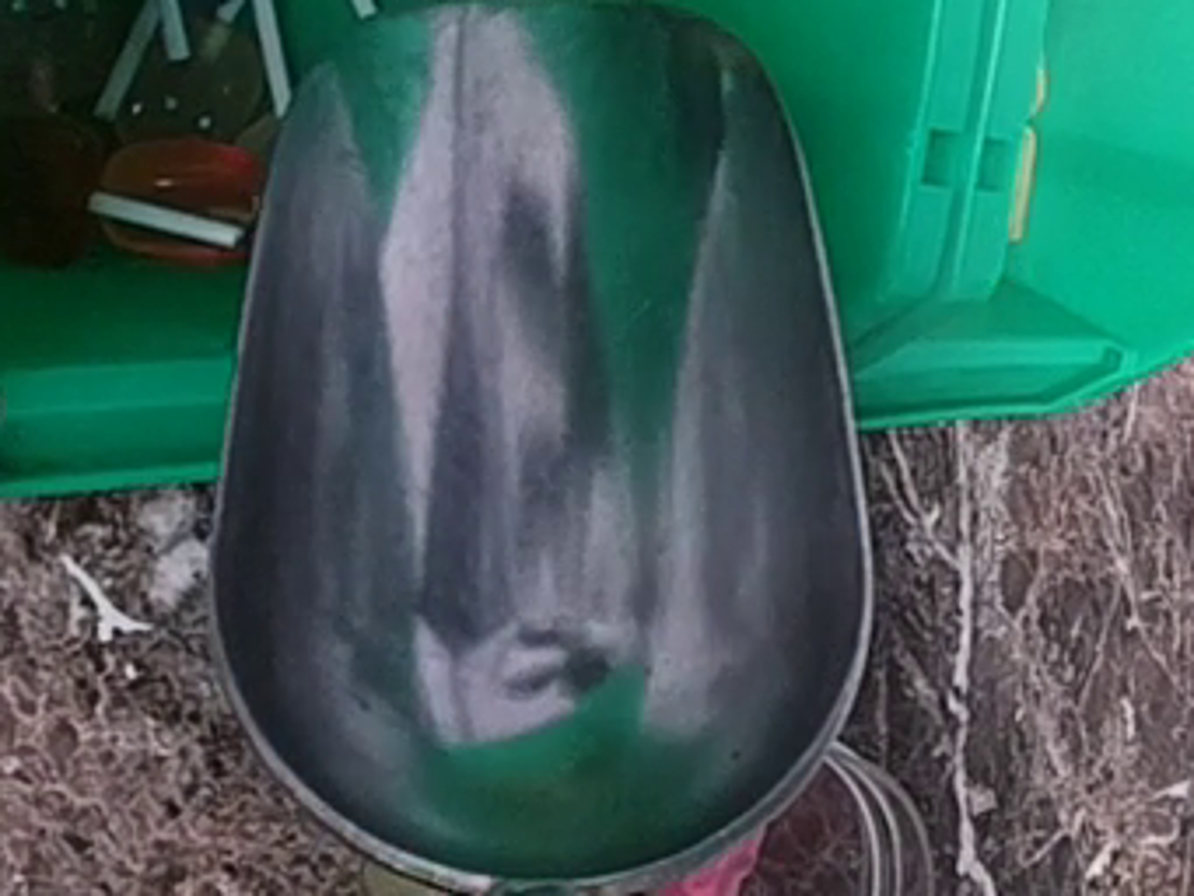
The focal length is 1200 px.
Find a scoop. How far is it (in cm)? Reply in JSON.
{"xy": [540, 565], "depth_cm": 9.9}
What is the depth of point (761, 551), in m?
0.102
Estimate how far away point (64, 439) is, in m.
0.135
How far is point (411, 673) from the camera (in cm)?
9.6
